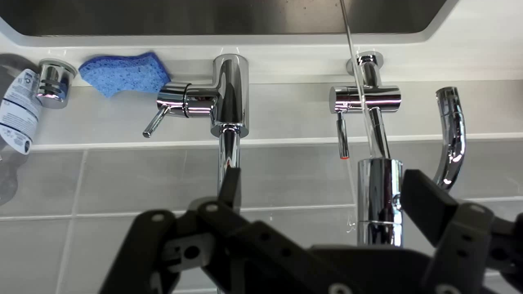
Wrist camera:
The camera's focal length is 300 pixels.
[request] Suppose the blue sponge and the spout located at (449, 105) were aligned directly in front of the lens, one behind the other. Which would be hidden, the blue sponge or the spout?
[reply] the blue sponge
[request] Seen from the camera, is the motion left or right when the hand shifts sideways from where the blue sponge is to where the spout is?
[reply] right
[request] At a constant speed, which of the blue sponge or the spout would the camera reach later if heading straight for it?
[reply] the blue sponge
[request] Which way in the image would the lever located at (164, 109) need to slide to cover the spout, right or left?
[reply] right
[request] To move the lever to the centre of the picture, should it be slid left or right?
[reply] right
